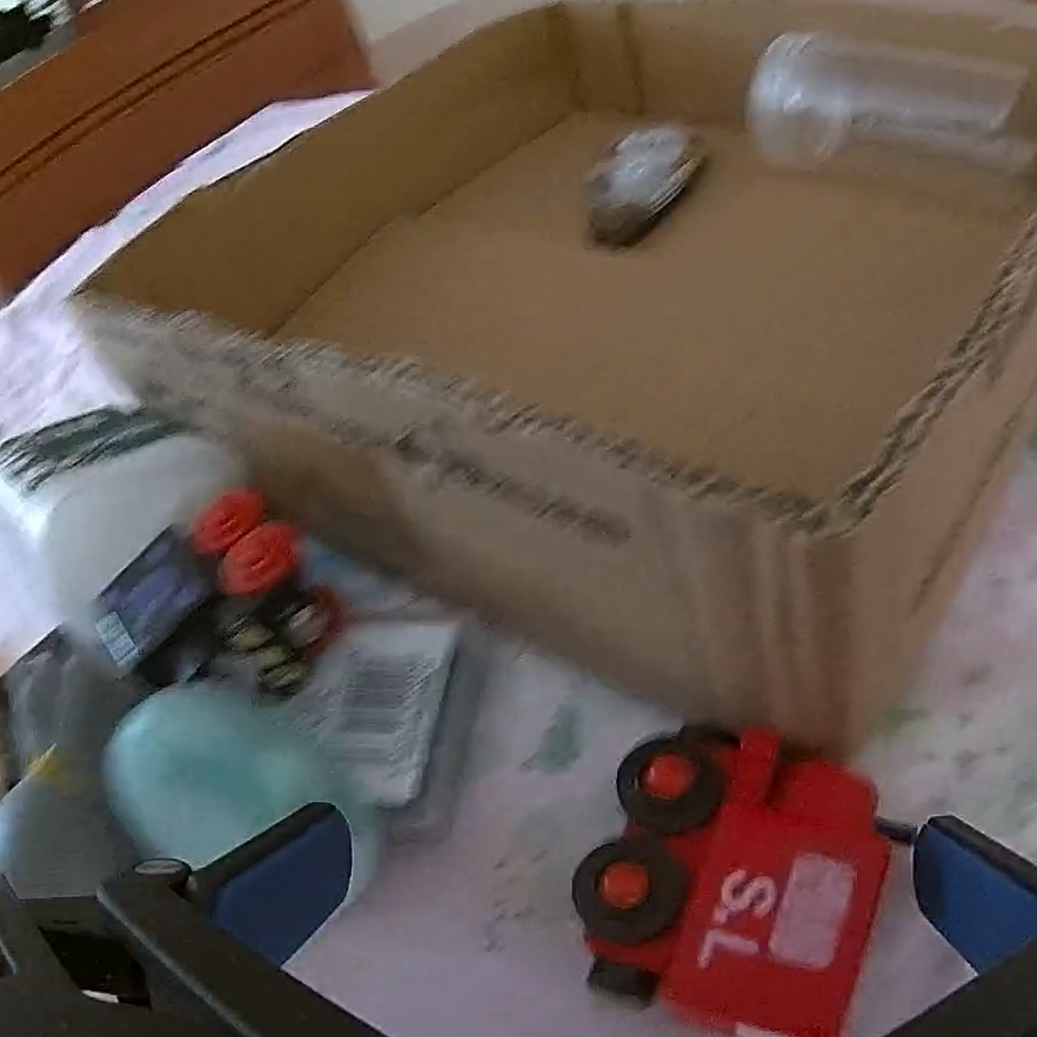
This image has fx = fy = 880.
<question>Please work out how wide the red toy seen at (733, 904) is. (Unit: mm)</question>
<answer>~44mm.</answer>
<question>What's the distance to the red toy seen at (733, 904) from the camera position, in mm?</question>
<answer>~131mm.</answer>
